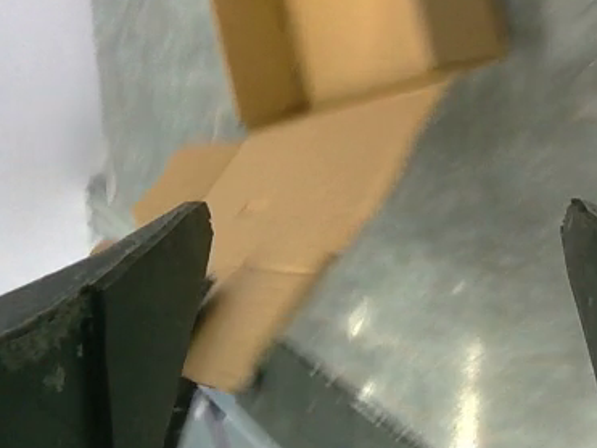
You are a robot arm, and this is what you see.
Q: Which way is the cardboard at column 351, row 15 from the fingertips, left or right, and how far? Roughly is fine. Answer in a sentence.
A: Measured sideways from the fingers, the position of the cardboard at column 351, row 15 is 0.02 meters left.
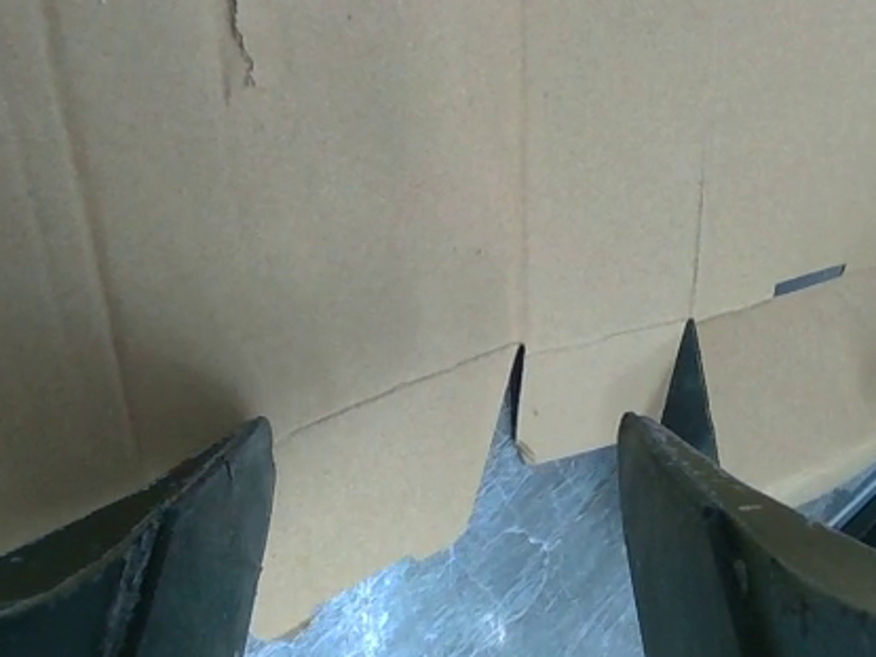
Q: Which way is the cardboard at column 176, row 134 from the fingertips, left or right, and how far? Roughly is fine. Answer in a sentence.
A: Measured sideways from the fingers, the position of the cardboard at column 176, row 134 is 0.04 meters left.
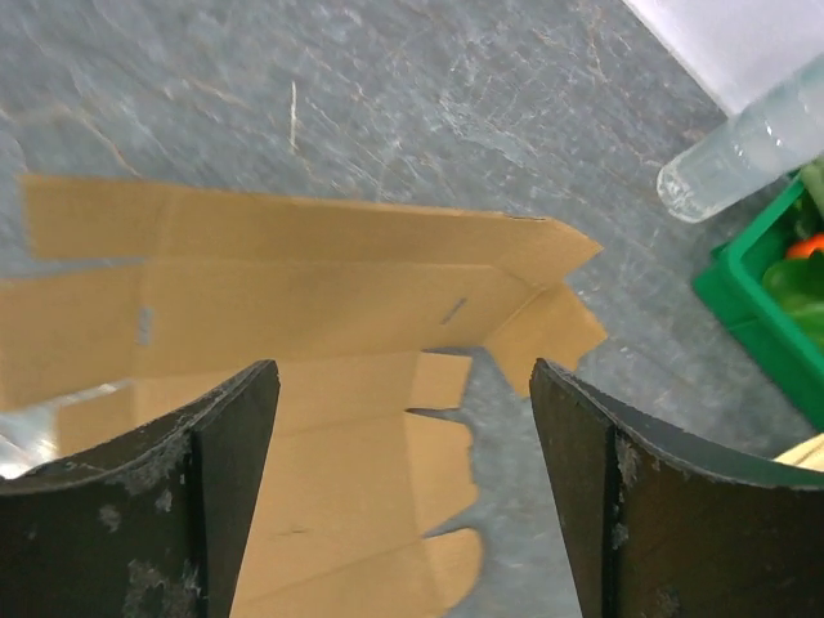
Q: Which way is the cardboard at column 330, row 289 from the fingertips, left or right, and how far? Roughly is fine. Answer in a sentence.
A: Measured sideways from the fingers, the position of the cardboard at column 330, row 289 is 0.04 meters left.
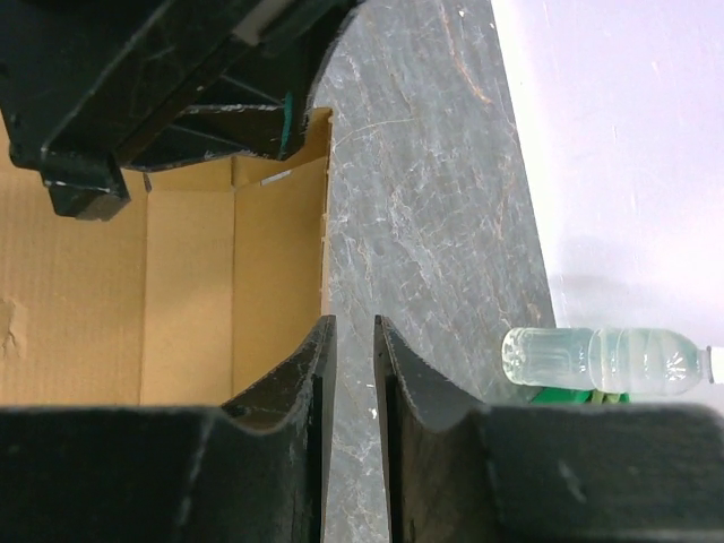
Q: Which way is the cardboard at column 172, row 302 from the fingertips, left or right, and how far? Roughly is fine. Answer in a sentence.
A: Measured sideways from the fingers, the position of the cardboard at column 172, row 302 is 0.11 meters left.
